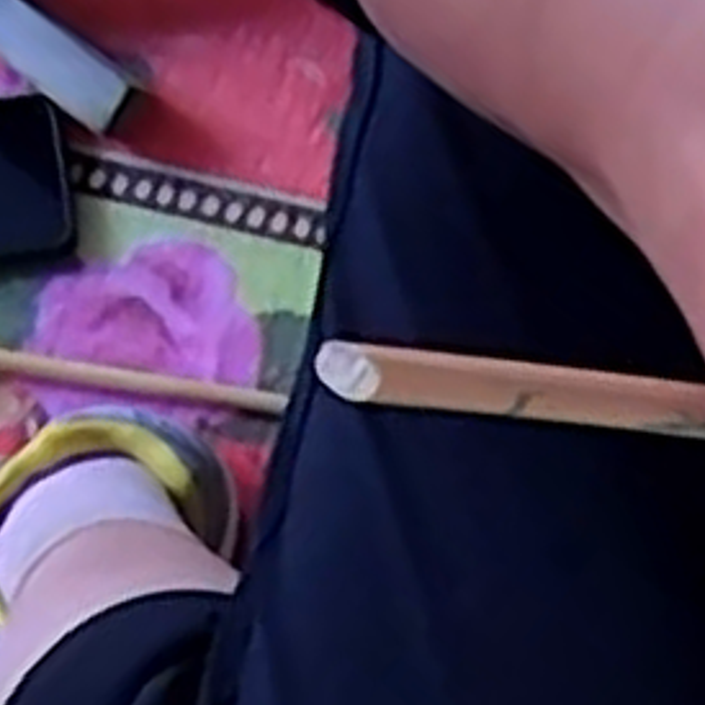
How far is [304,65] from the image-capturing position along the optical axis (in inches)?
29.96

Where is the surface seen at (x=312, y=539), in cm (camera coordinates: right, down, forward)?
(-0.8, 3.6, 32.5)

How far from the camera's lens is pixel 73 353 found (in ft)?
2.279

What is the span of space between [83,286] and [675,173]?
0.531 m

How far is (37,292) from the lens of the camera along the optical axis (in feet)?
2.291

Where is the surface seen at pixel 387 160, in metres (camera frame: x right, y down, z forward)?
(0.008, -0.044, 0.400)

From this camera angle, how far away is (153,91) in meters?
0.729

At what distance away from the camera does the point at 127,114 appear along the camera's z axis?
72.2 centimetres

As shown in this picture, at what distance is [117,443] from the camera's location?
1.930 feet

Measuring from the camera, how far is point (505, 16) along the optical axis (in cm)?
21.2

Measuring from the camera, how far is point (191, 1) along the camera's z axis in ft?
2.495

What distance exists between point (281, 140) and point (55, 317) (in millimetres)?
130

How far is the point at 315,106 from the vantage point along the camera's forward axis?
75.7 centimetres

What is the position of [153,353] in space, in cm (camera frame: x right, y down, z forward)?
(-8.1, 0.1, 69.5)
